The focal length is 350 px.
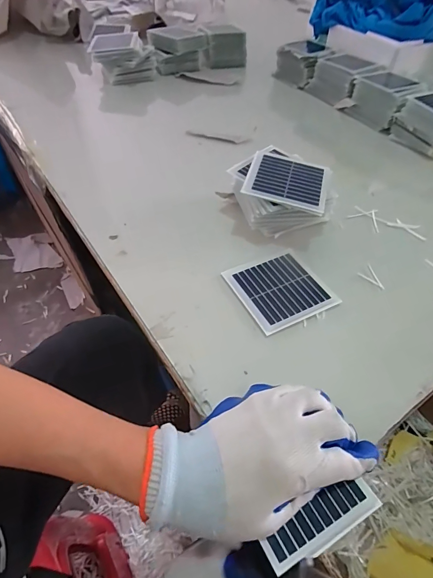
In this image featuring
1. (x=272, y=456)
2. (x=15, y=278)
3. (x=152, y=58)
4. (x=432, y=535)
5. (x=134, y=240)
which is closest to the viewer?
(x=272, y=456)

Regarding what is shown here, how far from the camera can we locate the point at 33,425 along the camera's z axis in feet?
0.803

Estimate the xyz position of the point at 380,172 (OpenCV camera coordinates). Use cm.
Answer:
(31.1, -22.1, 67.2)

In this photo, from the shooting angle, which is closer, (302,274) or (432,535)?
(302,274)

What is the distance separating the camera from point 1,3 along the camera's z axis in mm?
826

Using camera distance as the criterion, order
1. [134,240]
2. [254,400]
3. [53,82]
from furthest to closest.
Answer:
[53,82] > [134,240] > [254,400]

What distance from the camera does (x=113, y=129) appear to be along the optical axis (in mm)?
821

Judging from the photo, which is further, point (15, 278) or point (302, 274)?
point (15, 278)

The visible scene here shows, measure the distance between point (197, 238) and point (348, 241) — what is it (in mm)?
192

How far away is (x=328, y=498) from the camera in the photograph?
264 millimetres

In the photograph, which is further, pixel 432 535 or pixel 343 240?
pixel 432 535

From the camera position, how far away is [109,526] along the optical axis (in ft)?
2.717

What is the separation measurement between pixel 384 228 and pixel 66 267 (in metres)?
1.290

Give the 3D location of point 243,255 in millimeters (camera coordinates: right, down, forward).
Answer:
(32, -40, 423)

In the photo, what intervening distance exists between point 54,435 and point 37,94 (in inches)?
43.43

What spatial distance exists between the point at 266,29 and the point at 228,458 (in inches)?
60.82

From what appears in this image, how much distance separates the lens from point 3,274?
4.688ft

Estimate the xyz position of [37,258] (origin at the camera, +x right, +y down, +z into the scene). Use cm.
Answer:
(-74.8, -12.9, 148.4)

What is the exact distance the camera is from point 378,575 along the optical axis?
623 mm

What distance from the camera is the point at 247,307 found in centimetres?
37.3

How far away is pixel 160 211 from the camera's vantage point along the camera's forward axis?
48.8cm

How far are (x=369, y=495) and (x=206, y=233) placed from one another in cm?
31.6

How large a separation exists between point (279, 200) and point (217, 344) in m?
0.177
